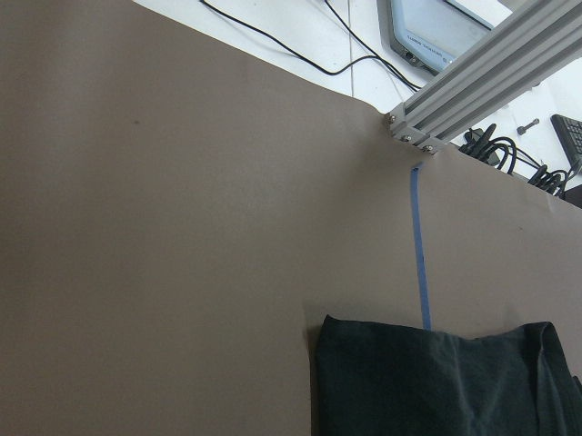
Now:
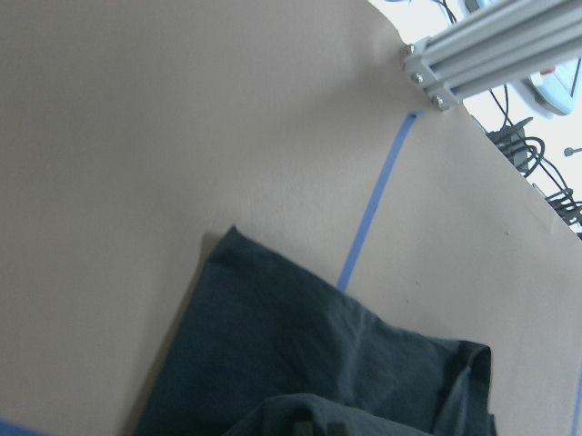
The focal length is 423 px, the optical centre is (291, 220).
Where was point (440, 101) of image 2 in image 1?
[430, 148]
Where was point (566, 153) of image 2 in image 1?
[520, 132]
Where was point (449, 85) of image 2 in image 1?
[434, 134]
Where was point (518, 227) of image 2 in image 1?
[526, 219]
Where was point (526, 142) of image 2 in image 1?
[495, 143]
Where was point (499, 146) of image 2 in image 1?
[475, 155]
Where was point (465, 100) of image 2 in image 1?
[451, 140]
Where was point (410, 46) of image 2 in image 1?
[389, 115]
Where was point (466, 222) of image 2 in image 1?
[489, 236]
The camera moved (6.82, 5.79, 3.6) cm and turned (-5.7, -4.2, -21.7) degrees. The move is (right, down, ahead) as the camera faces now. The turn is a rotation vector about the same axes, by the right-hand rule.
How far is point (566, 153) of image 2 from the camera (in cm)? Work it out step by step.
Same point in image 1: (520, 132)
Lens distortion: small
With the camera's turn undone = (520, 132) rotated by (5.7, 4.2, 21.7) degrees = (591, 187)
Parallax in y = 187 - 153 = 34 px
Pixels from centre = 187 - 220 = -33 px
Depth = (focal length * move down - pixels from centre * move ahead) / parallax = (423 * 5.79 - (-33) * 3.6) / 34 = (2449.17 - (-118.8)) / 34 = 2567.97 / 34 = 75.5 cm
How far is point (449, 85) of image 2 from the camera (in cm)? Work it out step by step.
Same point in image 1: (434, 134)
Lens distortion: small
With the camera's turn undone = (434, 134) rotated by (5.7, 4.2, 21.7) degrees = (503, 155)
Parallax in y = 155 - 85 = 70 px
Pixels from centre = 155 - 220 = -65 px
Depth = (focal length * move down - pixels from centre * move ahead) / parallax = (423 * 5.79 - (-65) * 3.6) / 70 = (2449.17 - (-234)) / 70 = 2683.17 / 70 = 38.3 cm
